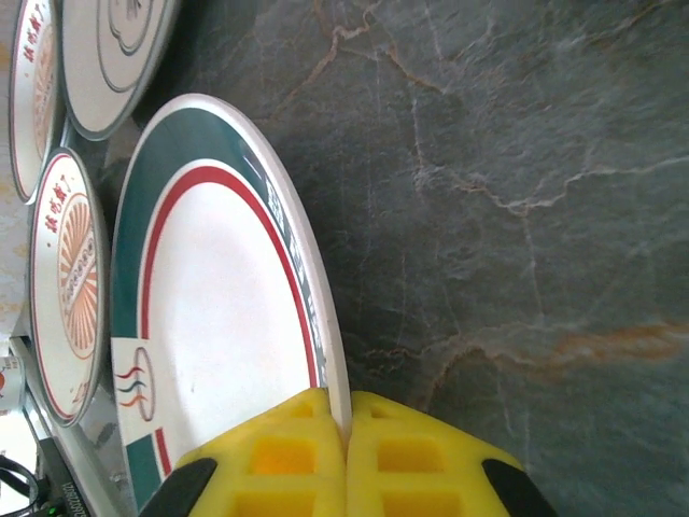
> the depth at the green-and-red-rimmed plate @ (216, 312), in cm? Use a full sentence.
Looking through the camera, the green-and-red-rimmed plate @ (216, 312) is about 16.1 cm away.
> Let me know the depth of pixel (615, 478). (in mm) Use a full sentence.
Along the camera's viewing axis, pixel (615, 478) is 74 mm out.
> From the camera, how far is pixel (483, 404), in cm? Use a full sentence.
In camera coordinates, pixel (483, 404) has a depth of 9.1 cm.
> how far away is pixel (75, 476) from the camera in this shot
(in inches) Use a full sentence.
Pixel (75, 476) is at a depth of 12.3 in.
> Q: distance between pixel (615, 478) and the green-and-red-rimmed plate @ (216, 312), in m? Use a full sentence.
As the crow flies, pixel (615, 478) to the green-and-red-rimmed plate @ (216, 312) is 0.132 m.
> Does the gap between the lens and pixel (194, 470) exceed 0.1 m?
no
